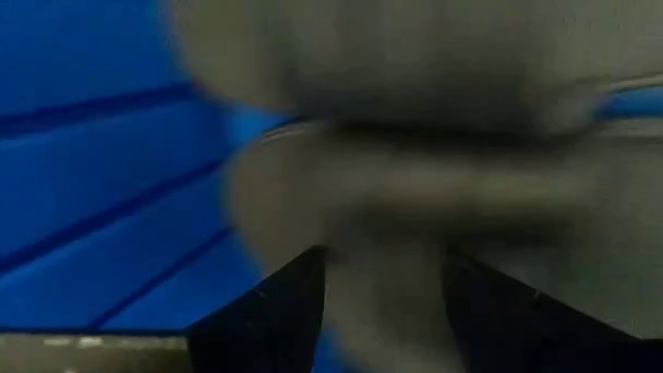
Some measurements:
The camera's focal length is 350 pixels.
> What distance is the black slide located at <384, 316> from the camera at in cm? Roughly is fine.
12 cm
